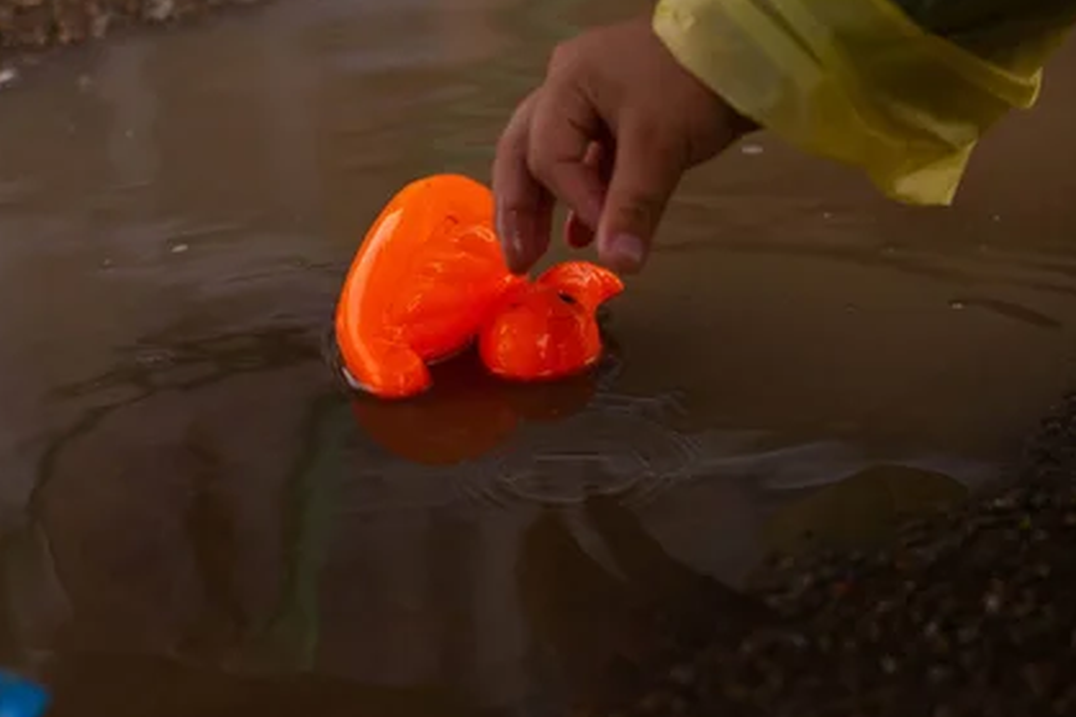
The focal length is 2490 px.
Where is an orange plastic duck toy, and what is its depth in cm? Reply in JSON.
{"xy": [460, 296], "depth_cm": 78.9}
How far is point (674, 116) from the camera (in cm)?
72.1
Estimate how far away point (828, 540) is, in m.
0.707
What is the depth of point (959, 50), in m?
0.722
